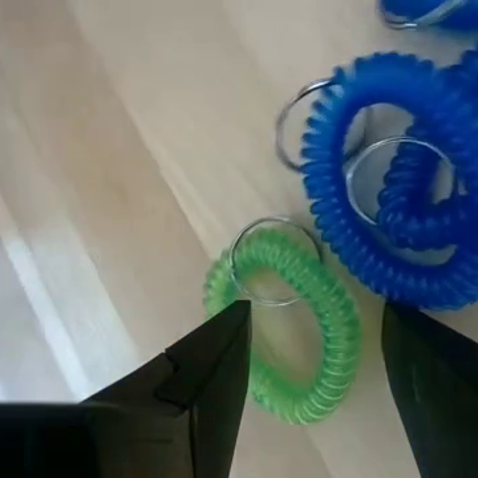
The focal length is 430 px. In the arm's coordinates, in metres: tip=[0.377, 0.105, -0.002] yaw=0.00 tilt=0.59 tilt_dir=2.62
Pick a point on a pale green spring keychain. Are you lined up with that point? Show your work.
Pale green spring keychain: at (266, 250)
Going straight down, the gripper lands at: (322, 318)
Gap right in the picture ≈ -0.014 m
Gap up in the picture ≈ 0.017 m
Picture right, in the arm's axes = (cos(yaw), sin(yaw)) = (cos(0.00), sin(0.00)) = (1.000, 0.000)
Picture up, in the arm's axes = (-sin(yaw), cos(yaw)) = (0.000, 1.000)
Move = gap right × picture right + gap up × picture up = -0.014 × (1.000, 0.000) + 0.017 × (0.000, 1.000) = (-0.014, 0.017) m
New position = tip + move = (0.377, 0.105) + (-0.014, 0.017) = (0.363, 0.122) m
Distance to move = √((-0.014)² + 0.017²) = 0.022 m
Lined up (within 0.02 m)? 0.022 ≥ 0.02, so no
